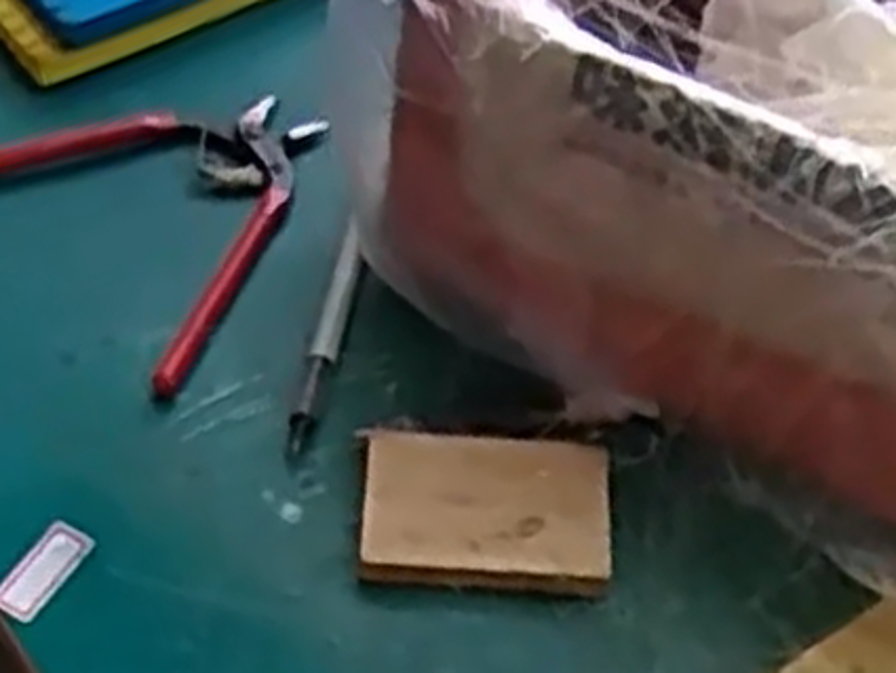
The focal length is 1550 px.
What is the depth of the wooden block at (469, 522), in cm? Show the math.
Edges: (359, 510), (612, 526)
Real size ≈ 7.6 cm
Size in pixels = √((612 - 359)² + (526 - 510)²) = 254 px
Distance = focal length × real size / size in pixels = 1550 × 7.6 / 254 = 46.4 cm
